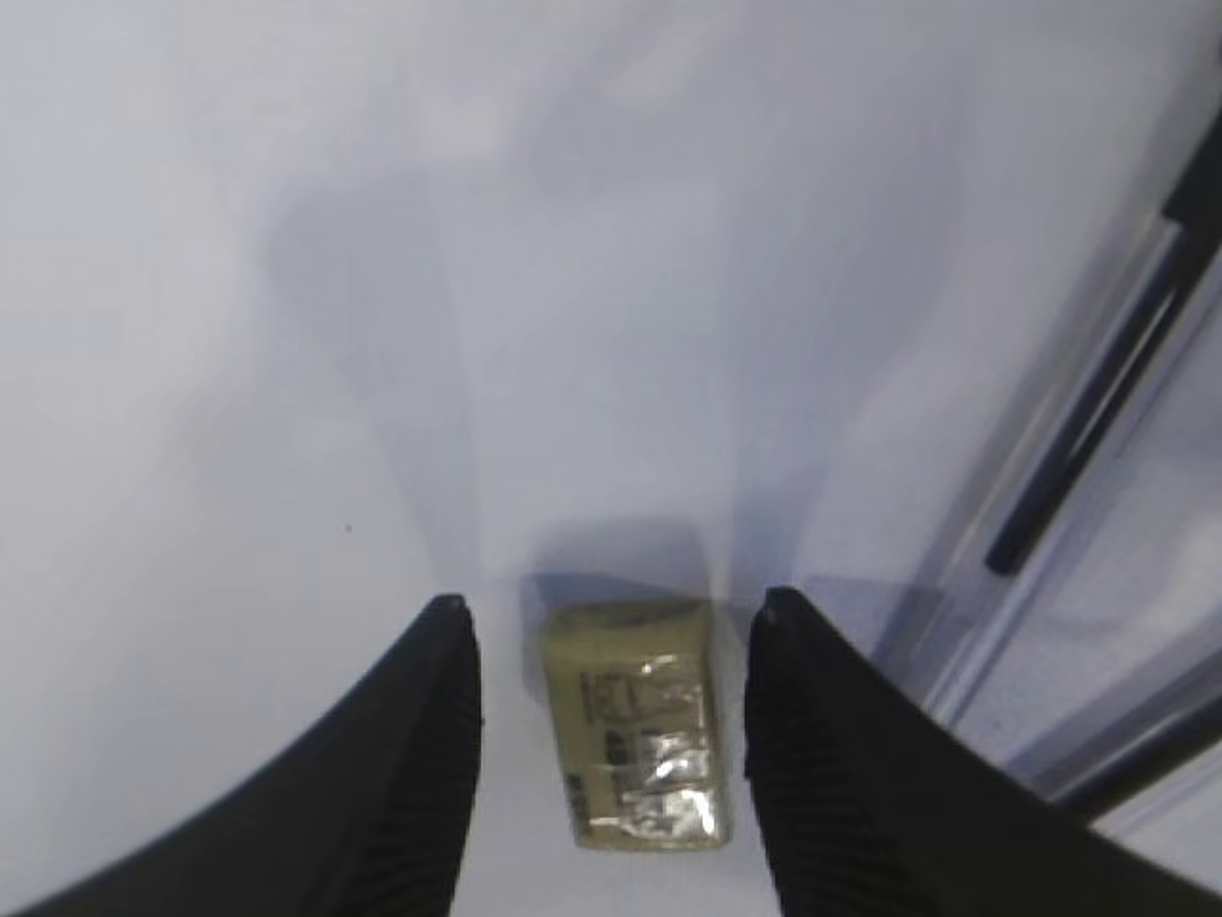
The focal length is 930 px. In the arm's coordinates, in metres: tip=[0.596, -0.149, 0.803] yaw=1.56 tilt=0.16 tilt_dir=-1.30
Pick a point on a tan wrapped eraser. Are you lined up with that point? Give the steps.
Tan wrapped eraser: at (638, 721)
Where the gripper would land: (610, 597)
Error right in the image ≈ 0.005 m
Error up in the image ≈ -0.012 m
Image right, in the arm's axes = (cos(yaw), sin(yaw)) = (cos(1.56), sin(1.56)) = (0.011, 1.000)
Image up, in the arm's axes = (-sin(yaw), cos(yaw)) = (-1.000, 0.011)
Move = error right × image right + error up × image up = 0.005 × (0.011, 1.000) + (-0.012) × (-1.000, 0.011) = (0.012, 0.005) m
Goal = tip + move = (0.596, -0.149) + (0.012, 0.005) = (0.608, -0.144) m
Distance to move = √(0.012² + 0.005²) = 0.013 m
Lined up (within 0.02 m)? 0.013 < 0.02, so yes
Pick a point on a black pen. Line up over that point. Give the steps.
Black pen: at (1098, 409)
Where the gripper would land: (610, 597)
Error right in the image ≈ 0.057 m
Error up in the image ≈ 0.030 m
Image right, in the arm's axes = (cos(yaw), sin(yaw)) = (cos(1.56), sin(1.56)) = (0.011, 1.000)
Image up, in the arm's axes = (-sin(yaw), cos(yaw)) = (-1.000, 0.011)
Move = error right × image right + error up × image up = 0.057 × (0.011, 1.000) + 0.030 × (-1.000, 0.011) = (-0.029, 0.057) m
Goal = tip + move = (0.596, -0.149) + (-0.029, 0.057) = (0.567, -0.092) m
Distance to move = √((-0.029)² + 0.057²) = 0.064 m
Already lined up (within 0.02 m)? 0.064 ≥ 0.02, so no
